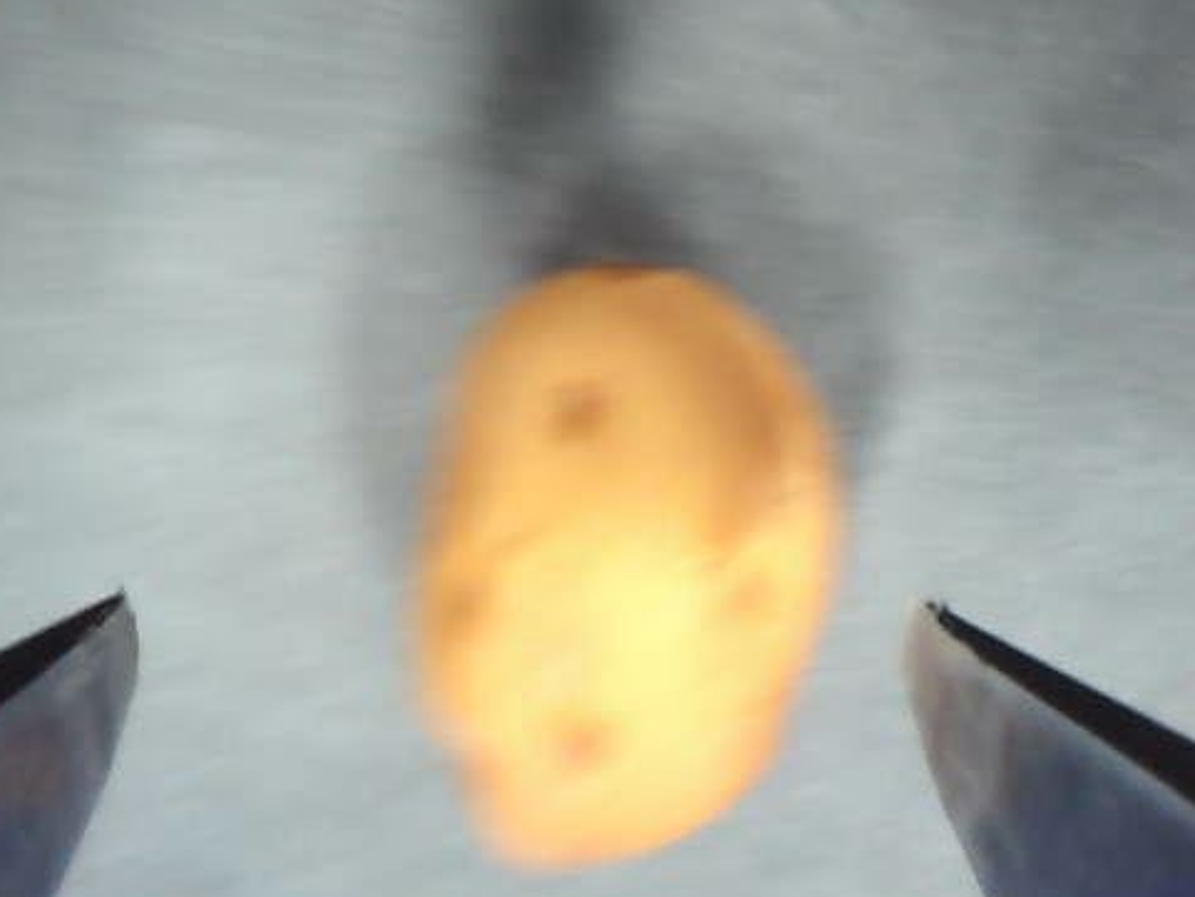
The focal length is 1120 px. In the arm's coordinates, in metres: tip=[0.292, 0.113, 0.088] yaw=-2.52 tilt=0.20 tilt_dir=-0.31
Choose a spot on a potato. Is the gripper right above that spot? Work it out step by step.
Potato: pixel (629, 552)
Spot straight below the gripper: (562, 551)
Gap right in the image ≈ 0.009 m
Gap up in the image ≈ 0.001 m
Image right, in the arm's axes = (cos(yaw), sin(yaw)) = (cos(-2.52), sin(-2.52)) = (-0.813, -0.582)
Image up, in the arm's axes = (-sin(yaw), cos(yaw)) = (0.582, -0.813)
Move = gap right * image right + gap up * image up = 0.009 * (-0.813, -0.582) + 0.001 * (0.582, -0.813) = (-0.007, -0.006) m
New position = tip + move = (0.292, 0.113) + (-0.007, -0.006) = (0.285, 0.107) m
Length of the move = sqrt((-0.007)^2 + (-0.006)^2) = 0.009 m
Lined up (within 0.02 m)? 0.009 < 0.02, so yes
